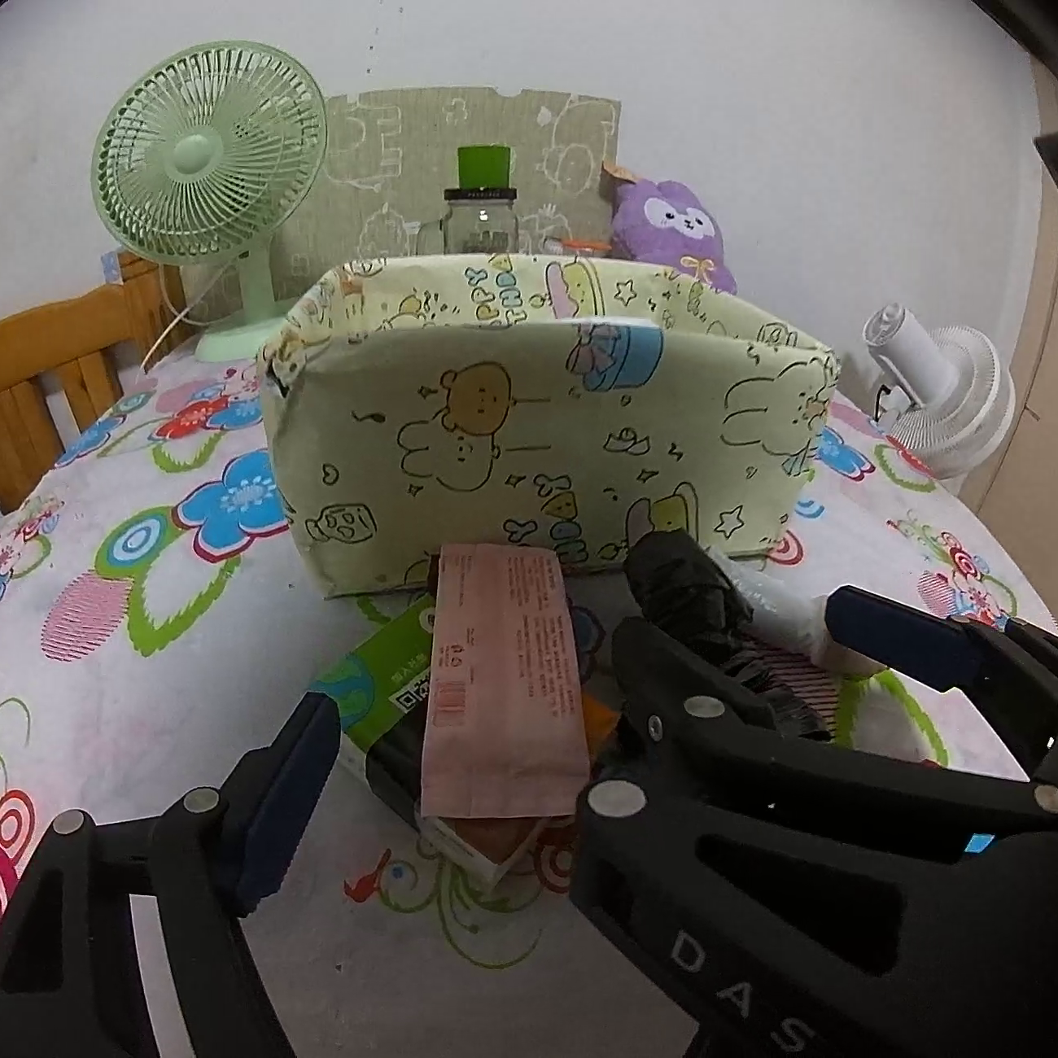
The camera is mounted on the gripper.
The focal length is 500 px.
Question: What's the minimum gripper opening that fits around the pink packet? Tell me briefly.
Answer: The pink packet has a width of 0.038 m.

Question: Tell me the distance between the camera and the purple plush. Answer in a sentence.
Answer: The camera is separated from the purple plush by 0.433 m.

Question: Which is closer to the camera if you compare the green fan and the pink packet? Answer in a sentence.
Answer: Measured from the camera, the closer of the green fan and the pink packet is the pink packet.

